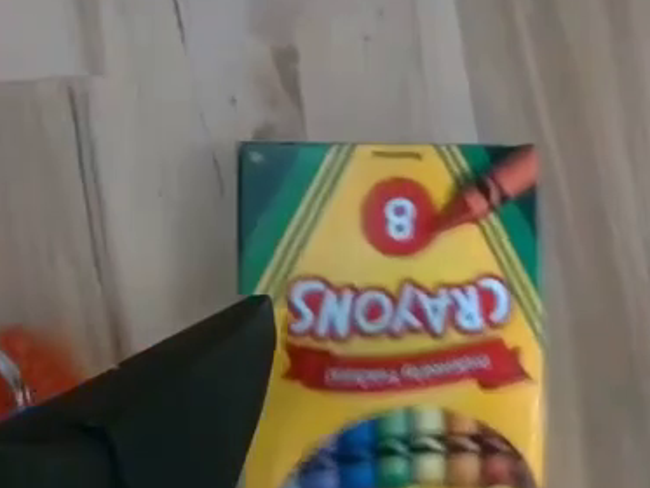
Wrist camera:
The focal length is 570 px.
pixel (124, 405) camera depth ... 7 cm
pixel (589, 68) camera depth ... 15 cm
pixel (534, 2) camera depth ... 15 cm
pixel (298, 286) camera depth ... 13 cm
